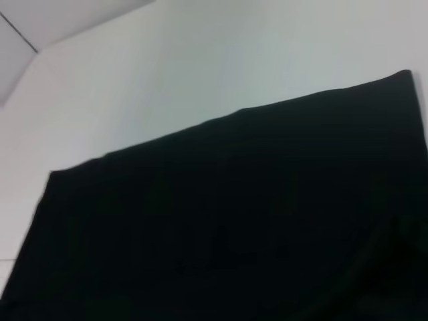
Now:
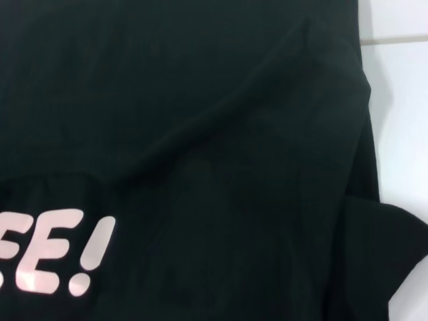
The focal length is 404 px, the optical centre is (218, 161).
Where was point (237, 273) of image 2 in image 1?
out of view
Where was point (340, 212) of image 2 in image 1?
out of view
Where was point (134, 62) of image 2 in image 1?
[243, 237]
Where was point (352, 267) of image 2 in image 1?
out of view
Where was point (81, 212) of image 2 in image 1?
out of view
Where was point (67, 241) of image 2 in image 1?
out of view
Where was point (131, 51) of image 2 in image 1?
[238, 225]
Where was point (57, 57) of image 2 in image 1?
[176, 233]
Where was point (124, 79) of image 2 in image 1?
[237, 255]
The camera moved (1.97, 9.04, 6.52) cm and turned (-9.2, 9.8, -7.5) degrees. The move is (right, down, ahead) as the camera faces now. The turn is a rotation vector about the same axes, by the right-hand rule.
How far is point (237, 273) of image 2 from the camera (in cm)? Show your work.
In image 1: out of view, so can't triangulate
Estimated depth: about 21.6 cm
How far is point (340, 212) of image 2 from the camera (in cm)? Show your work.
In image 1: out of view, so can't triangulate
Estimated depth: about 22.1 cm
